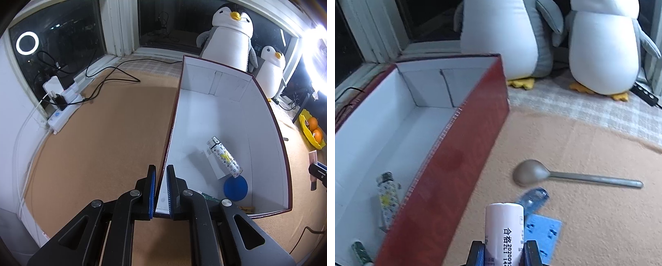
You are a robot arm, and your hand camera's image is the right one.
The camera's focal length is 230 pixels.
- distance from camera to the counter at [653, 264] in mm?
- 180 millimetres
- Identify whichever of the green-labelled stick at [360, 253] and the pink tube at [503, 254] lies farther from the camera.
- The green-labelled stick
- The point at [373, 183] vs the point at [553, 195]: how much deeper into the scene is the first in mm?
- 53 millimetres
